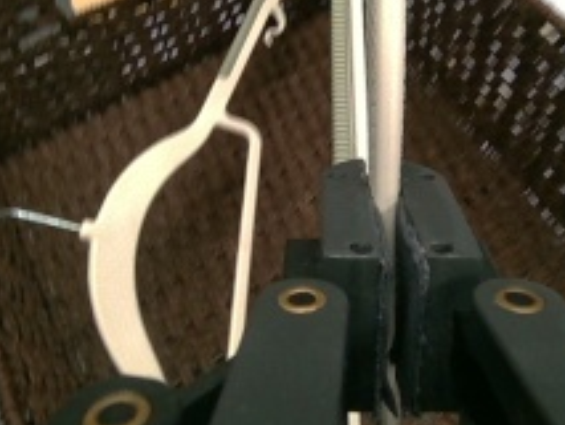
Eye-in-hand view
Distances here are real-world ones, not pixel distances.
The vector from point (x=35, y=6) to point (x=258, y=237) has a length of 16.7 cm.
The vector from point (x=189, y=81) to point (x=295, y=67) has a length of 6.9 cm.
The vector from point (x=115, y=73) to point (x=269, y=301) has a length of 31.3 cm.
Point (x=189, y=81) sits 37.2 cm from the camera.
